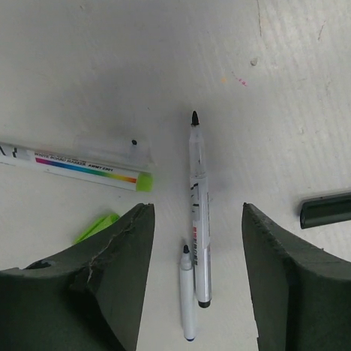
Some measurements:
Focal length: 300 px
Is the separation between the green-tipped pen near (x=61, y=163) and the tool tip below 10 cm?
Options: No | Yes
Yes

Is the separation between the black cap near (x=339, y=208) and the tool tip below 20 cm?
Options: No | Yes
Yes

